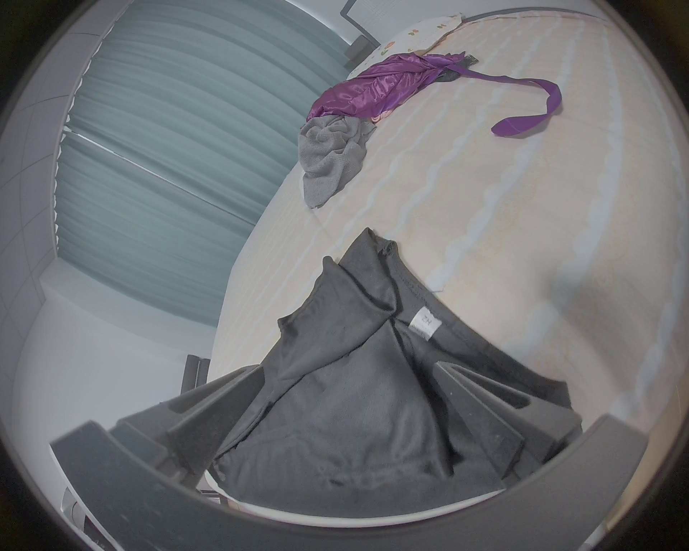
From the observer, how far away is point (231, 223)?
1492mm

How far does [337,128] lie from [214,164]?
1445 mm

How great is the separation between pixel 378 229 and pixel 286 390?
225 mm

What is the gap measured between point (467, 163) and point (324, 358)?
9.50 inches

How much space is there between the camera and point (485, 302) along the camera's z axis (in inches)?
4.05

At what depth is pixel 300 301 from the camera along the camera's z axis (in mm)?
280

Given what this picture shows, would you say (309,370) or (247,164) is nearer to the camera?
(309,370)

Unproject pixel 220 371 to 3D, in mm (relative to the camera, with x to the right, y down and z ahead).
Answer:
(-442, 343, 546)

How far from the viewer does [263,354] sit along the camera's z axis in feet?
1.033

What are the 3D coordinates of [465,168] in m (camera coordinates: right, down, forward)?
(0.118, -0.105, 0.145)

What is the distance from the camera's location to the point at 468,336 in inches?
4.04

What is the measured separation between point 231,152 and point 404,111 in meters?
1.457

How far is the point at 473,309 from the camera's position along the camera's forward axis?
10.8 cm

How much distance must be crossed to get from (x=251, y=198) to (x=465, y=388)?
174.3 centimetres

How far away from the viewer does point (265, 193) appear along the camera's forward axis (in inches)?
56.09

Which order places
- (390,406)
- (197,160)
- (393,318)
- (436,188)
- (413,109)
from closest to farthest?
(390,406)
(393,318)
(436,188)
(413,109)
(197,160)

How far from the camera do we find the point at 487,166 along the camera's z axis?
127mm

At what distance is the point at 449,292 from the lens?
125 millimetres

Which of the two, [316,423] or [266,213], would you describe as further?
[266,213]

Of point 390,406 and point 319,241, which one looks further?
point 319,241

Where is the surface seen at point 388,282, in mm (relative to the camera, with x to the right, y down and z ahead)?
(38, 5, 155)

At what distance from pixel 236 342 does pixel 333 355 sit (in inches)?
18.47

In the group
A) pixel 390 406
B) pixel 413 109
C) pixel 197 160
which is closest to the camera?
pixel 390 406
